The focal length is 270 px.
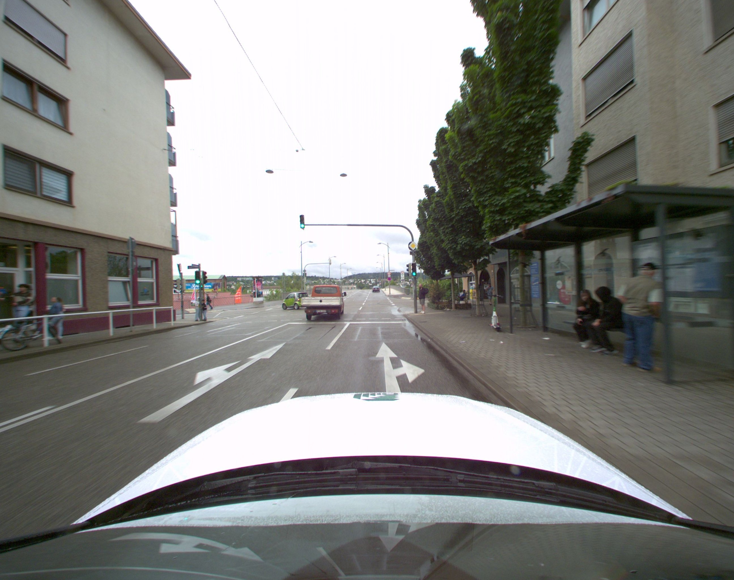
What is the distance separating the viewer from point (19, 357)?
7.90 metres

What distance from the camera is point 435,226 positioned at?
17.4 meters

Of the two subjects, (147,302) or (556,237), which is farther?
(147,302)

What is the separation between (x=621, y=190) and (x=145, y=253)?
1990cm

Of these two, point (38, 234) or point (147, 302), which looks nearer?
point (38, 234)

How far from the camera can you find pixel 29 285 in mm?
10477

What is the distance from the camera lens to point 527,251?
946 centimetres

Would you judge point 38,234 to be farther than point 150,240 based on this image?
No

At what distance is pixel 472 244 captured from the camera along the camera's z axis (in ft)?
42.5

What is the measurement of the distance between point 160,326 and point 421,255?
58.6 feet

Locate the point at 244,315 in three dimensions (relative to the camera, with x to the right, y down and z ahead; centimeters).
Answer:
(-1020, 211, 2198)

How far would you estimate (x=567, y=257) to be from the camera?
12906 mm

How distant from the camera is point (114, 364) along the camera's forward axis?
6.25m

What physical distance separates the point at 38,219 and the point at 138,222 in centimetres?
458

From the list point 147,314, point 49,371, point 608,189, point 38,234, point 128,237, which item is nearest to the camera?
point 608,189

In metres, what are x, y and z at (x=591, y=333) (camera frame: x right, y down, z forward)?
(4.63, 0.95, 5.79)

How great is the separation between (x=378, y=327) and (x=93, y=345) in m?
10.4

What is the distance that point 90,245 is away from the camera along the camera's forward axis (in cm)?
1236

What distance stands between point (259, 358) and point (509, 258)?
7453mm

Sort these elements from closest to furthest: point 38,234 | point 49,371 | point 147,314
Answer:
point 49,371, point 38,234, point 147,314

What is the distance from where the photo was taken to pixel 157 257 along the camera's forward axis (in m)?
16.2

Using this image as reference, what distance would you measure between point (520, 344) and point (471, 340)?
3.90ft

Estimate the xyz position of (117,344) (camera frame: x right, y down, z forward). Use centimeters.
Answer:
(-890, 193, 960)
